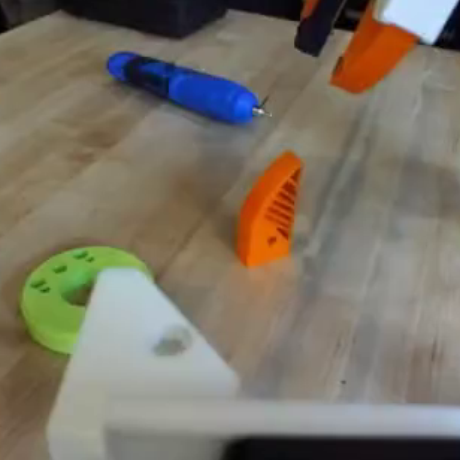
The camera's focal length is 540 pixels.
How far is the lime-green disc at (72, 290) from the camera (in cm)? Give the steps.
True size: about 8.4 cm
Edges: (30, 332), (116, 249)
Apparent size = sqrt((116 - 30)^2 + (332 - 249)^2) = 120 px
Depth = focal length * true size / apparent size = 540 * 8.4 / 120 = 37.8 cm
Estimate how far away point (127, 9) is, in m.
0.842
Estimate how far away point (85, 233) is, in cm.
44.8
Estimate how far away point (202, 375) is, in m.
0.098
